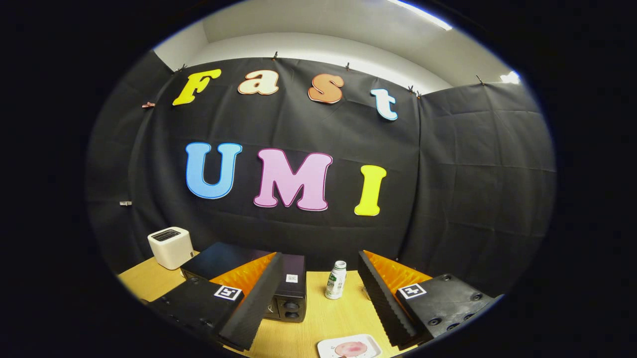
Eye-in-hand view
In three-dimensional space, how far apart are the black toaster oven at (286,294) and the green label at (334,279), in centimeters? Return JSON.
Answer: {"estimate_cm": 21}
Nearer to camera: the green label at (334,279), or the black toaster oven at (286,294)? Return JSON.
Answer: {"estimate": "black toaster oven"}
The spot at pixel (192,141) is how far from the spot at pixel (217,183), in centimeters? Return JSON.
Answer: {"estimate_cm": 32}
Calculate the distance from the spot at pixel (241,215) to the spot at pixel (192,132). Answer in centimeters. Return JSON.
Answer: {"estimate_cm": 60}
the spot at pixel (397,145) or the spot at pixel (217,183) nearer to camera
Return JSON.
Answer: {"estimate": "spot at pixel (217,183)"}
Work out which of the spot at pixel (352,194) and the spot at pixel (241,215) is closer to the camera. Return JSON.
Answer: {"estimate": "spot at pixel (241,215)"}
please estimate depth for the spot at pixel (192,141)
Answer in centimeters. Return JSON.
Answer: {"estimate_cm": 64}
